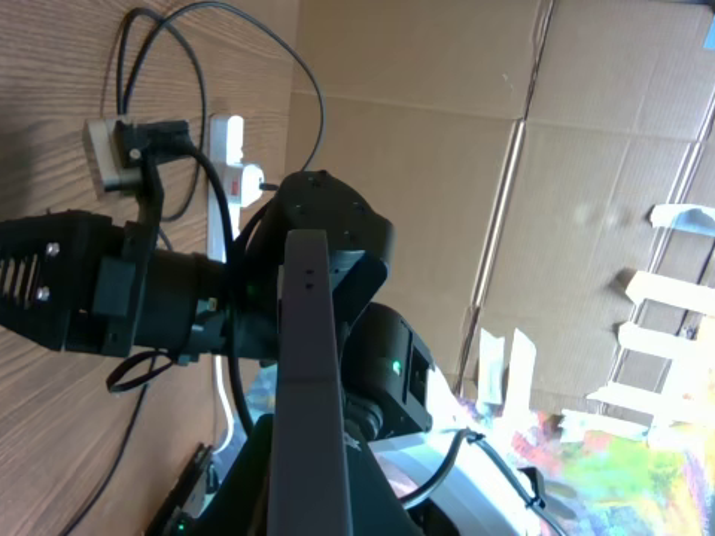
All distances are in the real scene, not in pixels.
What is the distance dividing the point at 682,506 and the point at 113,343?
1.351 metres

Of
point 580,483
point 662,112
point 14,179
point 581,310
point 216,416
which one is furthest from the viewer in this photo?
point 580,483

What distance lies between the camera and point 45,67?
0.294 meters

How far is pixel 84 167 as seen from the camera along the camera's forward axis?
348mm

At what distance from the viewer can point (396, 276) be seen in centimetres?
104.3

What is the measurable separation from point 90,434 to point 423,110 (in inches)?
30.89

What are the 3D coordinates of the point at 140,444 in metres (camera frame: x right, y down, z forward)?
(-0.241, 0.196, 0.516)

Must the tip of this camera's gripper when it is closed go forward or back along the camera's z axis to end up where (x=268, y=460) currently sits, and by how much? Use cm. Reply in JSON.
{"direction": "back", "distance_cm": 2.3}

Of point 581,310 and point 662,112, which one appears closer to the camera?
point 662,112

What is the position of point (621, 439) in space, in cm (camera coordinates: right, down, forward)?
(57.6, 37.8, 110.6)

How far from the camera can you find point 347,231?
0.796 ft

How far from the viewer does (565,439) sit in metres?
1.121

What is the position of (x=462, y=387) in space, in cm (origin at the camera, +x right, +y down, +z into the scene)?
(23.1, 26.9, 110.5)

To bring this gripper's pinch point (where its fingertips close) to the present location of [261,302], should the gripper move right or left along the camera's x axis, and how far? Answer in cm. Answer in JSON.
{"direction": "left", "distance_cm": 4.5}

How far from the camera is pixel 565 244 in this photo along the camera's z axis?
0.987m

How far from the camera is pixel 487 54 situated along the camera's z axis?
902 millimetres

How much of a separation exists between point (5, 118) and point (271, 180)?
2.105ft

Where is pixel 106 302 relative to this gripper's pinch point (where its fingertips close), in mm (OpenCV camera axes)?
(-106, -18, 119)

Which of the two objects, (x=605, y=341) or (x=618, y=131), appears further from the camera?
(x=605, y=341)

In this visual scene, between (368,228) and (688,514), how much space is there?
4.249ft

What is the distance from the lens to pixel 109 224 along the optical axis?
22.7 cm

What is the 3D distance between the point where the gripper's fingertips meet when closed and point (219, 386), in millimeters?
700

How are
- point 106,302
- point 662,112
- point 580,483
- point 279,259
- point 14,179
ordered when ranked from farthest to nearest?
point 580,483, point 662,112, point 14,179, point 279,259, point 106,302

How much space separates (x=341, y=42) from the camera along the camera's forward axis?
92.0 cm

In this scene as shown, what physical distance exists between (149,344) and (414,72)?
2.672ft

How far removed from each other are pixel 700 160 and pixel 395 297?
2.009 feet

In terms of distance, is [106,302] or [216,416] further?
[216,416]
